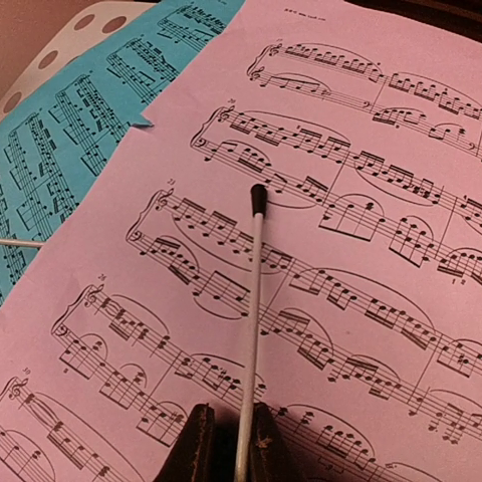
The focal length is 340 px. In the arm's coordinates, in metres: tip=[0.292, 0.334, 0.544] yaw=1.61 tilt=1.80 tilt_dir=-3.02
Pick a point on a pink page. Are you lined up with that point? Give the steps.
Pink page: pixel (339, 250)
Spot straight below the gripper: (230, 416)
Error right in the picture ≈ 0.019 m
Error up in the picture ≈ 0.023 m
Picture right, in the arm's axes = (cos(yaw), sin(yaw)) = (cos(1.61), sin(1.61)) = (-0.039, 0.999)
Picture up, in the arm's axes = (-sin(yaw), cos(yaw)) = (-0.999, -0.039)
Move = error right × picture right + error up × picture up = 0.019 × (-0.039, 0.999) + 0.023 × (-0.999, -0.039) = (-0.024, 0.018) m
Target = tip + move = (0.292, 0.334) + (-0.024, 0.018) = (0.268, 0.352) m
Distance to move = √((-0.024)² + 0.018²) = 0.030 m
Lined up (within 0.02 m)? 0.030 ≥ 0.02, so no
